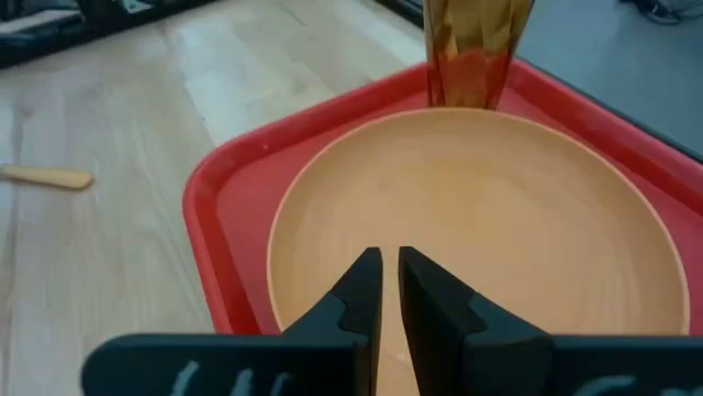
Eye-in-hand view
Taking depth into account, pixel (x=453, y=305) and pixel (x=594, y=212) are 23 cm apart.
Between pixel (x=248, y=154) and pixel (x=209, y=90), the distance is 14 cm.
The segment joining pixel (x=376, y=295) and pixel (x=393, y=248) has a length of 19 cm.
